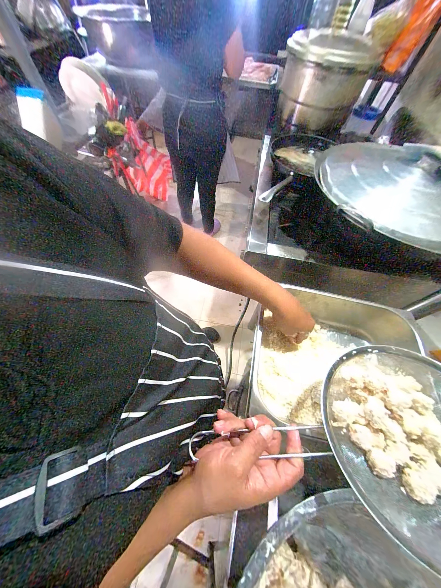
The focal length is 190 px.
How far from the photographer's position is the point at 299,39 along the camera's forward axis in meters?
0.84

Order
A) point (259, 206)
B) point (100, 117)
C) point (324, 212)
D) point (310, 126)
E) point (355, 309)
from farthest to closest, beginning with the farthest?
1. point (100, 117)
2. point (310, 126)
3. point (259, 206)
4. point (324, 212)
5. point (355, 309)

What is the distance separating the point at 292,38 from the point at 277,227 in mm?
980

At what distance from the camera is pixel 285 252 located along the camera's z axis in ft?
2.08

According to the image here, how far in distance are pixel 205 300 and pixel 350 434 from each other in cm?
130.5

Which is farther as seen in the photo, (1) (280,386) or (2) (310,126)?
(2) (310,126)

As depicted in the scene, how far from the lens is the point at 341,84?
80.1cm

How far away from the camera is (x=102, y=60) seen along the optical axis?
115.8 centimetres

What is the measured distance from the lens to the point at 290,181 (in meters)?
0.75

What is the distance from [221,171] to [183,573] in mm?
2100

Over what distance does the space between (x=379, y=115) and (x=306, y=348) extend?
1.89m

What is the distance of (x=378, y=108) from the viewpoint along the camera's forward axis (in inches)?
51.00

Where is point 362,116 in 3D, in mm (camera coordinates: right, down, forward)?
(1078, -1351, 1433)

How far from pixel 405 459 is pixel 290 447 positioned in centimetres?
14.2

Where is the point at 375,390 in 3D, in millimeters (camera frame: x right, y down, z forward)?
(206, 128, 252)

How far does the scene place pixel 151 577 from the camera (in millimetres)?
705

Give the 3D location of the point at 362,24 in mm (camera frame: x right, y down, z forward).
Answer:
(774, -1465, 1027)

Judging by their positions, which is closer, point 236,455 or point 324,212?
point 236,455

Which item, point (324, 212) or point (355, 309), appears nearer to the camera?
point (355, 309)

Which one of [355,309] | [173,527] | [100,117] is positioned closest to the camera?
[173,527]

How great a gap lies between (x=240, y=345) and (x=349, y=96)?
1370mm

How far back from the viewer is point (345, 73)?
0.78 meters

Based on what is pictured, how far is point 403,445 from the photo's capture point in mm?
230
